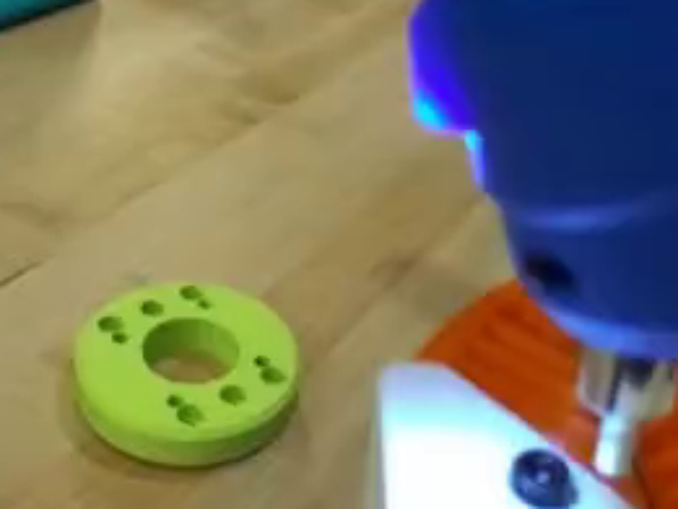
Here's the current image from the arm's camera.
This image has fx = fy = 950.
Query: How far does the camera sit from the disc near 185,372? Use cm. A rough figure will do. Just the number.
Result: 38
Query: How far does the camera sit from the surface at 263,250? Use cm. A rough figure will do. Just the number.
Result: 46
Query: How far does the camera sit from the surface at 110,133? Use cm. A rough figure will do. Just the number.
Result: 52
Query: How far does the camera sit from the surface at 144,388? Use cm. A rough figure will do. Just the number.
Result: 35
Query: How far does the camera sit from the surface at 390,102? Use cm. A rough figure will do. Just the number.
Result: 59
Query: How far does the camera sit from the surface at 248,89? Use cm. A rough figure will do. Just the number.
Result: 58
